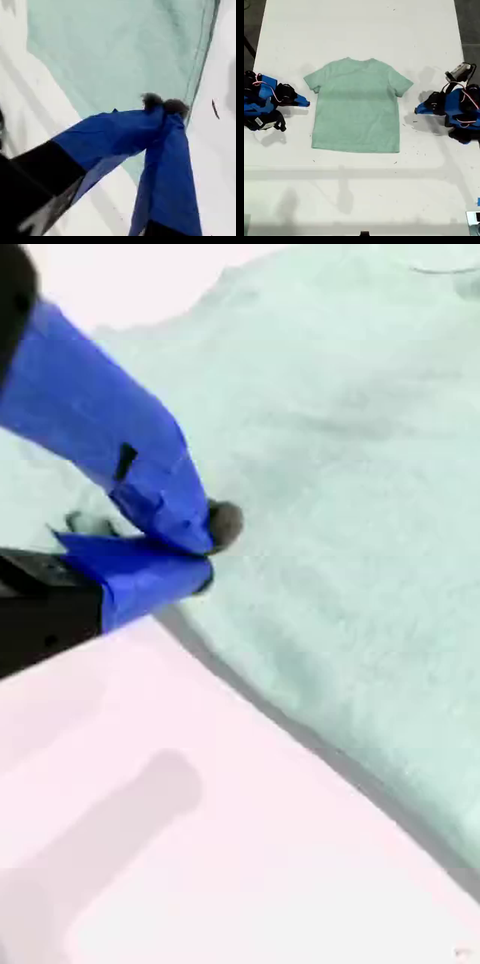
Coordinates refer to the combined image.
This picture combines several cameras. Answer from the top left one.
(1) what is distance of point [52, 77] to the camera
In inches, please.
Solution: ~17 in
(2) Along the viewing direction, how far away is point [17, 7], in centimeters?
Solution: ~50 cm
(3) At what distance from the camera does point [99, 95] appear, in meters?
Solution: ~0.34 m
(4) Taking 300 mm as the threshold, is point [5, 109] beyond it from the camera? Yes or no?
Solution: yes
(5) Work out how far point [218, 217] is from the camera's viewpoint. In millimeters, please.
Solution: ~231 mm
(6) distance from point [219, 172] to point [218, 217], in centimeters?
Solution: ~3 cm
